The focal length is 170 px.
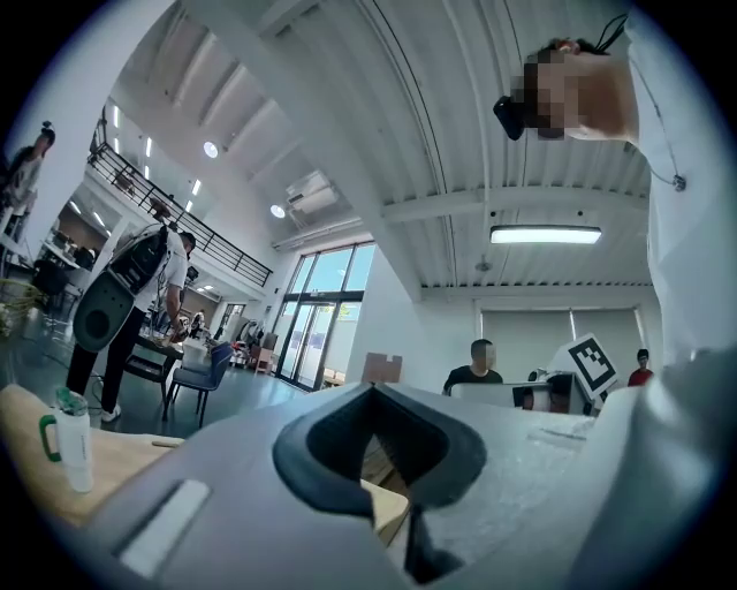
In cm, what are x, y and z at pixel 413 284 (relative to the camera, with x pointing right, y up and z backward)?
(73.4, 22.3, -284.8)

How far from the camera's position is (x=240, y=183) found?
4668 millimetres

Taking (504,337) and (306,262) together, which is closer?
(504,337)

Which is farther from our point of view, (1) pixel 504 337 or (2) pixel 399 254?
(1) pixel 504 337

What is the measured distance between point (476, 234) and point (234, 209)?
7075mm

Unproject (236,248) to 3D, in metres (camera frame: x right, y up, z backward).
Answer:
(-4.632, 1.708, -5.077)

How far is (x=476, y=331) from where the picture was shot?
2.613 m

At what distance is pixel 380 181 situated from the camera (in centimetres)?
148.6

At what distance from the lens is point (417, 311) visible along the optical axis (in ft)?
10.597

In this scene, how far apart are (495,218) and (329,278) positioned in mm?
4531

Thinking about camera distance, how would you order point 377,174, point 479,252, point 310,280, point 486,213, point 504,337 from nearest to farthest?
point 486,213
point 377,174
point 479,252
point 504,337
point 310,280

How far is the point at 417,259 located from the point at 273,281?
220.52 inches

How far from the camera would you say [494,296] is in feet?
8.806

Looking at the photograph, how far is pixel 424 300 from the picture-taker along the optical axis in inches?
128.57

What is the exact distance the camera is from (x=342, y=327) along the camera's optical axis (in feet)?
13.964

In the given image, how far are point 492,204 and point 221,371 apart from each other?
282.7 centimetres

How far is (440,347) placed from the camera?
276.7 centimetres

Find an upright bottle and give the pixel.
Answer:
(69, 444)
